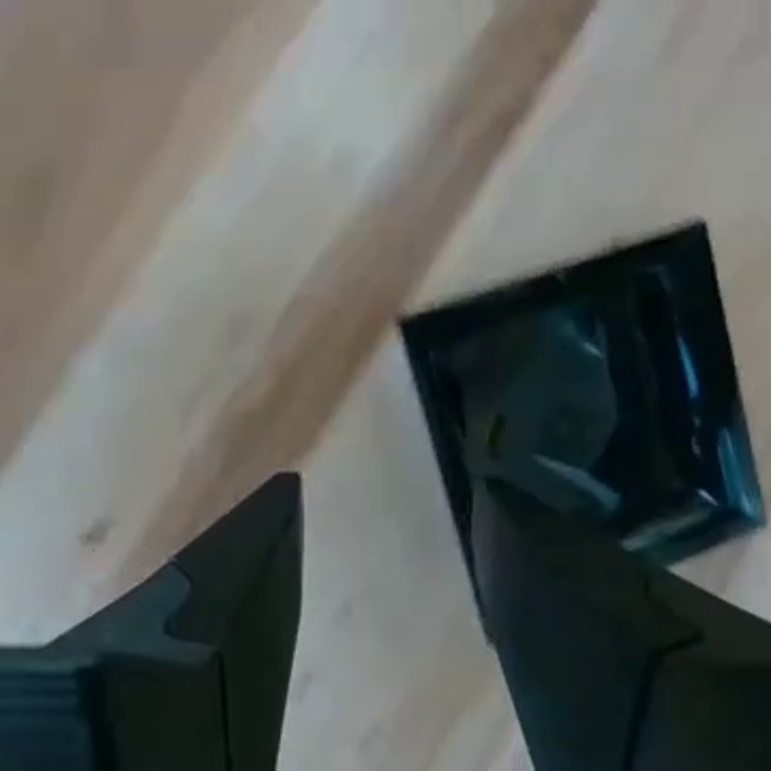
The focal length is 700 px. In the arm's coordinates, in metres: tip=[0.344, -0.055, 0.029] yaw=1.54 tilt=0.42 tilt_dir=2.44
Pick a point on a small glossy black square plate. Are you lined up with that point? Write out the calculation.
Small glossy black square plate: pixel (590, 407)
Spot straight below the gripper: (371, 495)
Gap right in the picture ≈ 0.039 m
Gap up in the picture ≈ 0.016 m
Picture right, in the arm's axes = (cos(yaw), sin(yaw)) = (cos(1.54), sin(1.54)) = (0.031, 1.000)
Picture up, in the arm's axes = (-sin(yaw), cos(yaw)) = (-1.000, 0.031)
Move = gap right · picture right + gap up · picture up = 0.039 · (0.031, 1.000) + 0.016 · (-1.000, 0.031) = (-0.015, 0.039) m
New position = tip + move = (0.344, -0.055) + (-0.015, 0.039) = (0.329, -0.016) m
Length of the move = √((-0.015)² + 0.039²) = 0.042 m
Lined up (within 0.02 m)? 0.042 ≥ 0.02, so no
